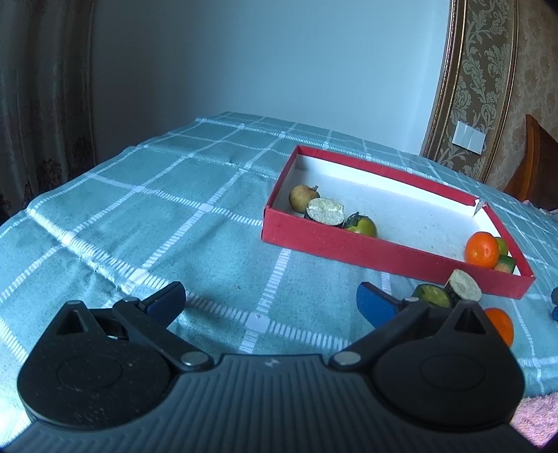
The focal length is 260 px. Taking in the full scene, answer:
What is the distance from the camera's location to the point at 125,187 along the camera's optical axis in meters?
0.269

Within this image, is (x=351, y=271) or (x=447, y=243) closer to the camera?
(x=351, y=271)

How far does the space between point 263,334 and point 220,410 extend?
11.0 centimetres

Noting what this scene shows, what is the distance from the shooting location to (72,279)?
5.88 inches

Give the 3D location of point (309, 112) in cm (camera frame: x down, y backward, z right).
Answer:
(-36.0, -80.5, 12.8)

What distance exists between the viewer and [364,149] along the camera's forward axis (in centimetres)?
55.3

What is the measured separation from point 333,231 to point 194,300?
11.4 cm

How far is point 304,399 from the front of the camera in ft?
0.154

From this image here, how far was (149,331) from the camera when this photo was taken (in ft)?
0.234

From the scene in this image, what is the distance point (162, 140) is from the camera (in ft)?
1.359

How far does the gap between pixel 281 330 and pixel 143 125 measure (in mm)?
910

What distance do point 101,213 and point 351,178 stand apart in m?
0.319

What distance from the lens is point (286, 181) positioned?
303 millimetres

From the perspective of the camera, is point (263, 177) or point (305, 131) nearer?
point (263, 177)

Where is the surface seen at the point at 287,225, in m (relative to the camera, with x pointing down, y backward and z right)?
(0.003, -0.205, 0.013)

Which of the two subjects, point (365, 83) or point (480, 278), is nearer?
point (480, 278)

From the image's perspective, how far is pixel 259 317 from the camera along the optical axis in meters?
0.158

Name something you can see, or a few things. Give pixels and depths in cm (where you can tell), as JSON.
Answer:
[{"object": "cut half fruit", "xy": [326, 212], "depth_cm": 21.8}, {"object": "green fruit", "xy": [362, 225], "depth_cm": 20.5}, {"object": "shallow red box", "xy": [383, 249], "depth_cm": 19.3}, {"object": "orange", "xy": [502, 325]}, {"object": "brown fruit", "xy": [301, 197]}, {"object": "table", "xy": [139, 216], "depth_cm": 22.6}]
